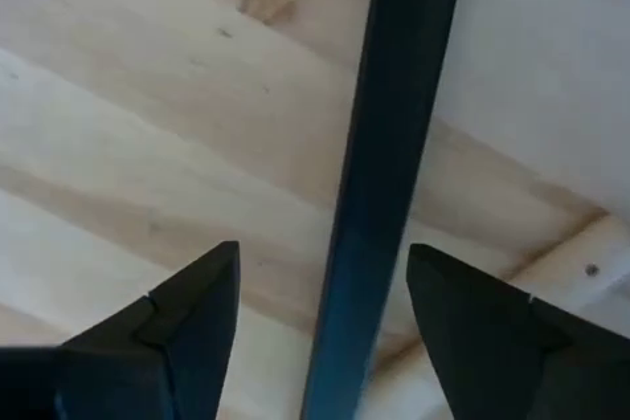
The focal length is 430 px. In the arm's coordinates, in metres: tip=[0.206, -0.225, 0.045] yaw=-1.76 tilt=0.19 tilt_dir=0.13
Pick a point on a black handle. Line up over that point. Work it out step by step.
Black handle: pixel (381, 195)
Where the gripper would land: (323, 222)
Gap right in the image ≈ 0.018 m
Gap up in the image ≈ 0.011 m
Image right, in the arm's axes = (cos(yaw), sin(yaw)) = (cos(-1.76), sin(-1.76)) = (-0.188, -0.982)
Image up, in the arm's axes = (-sin(yaw), cos(yaw)) = (0.982, -0.188)
Move = gap right × image right + gap up × image up = 0.018 × (-0.188, -0.982) + 0.011 × (0.982, -0.188) = (0.007, -0.020) m
Goal = tip + move = (0.206, -0.225) + (0.007, -0.020) = (0.213, -0.245) m
Length of the move = √(0.007² + (-0.020)²) = 0.021 m
Lined up to begin with (within 0.02 m)? 0.021 ≥ 0.02, so no
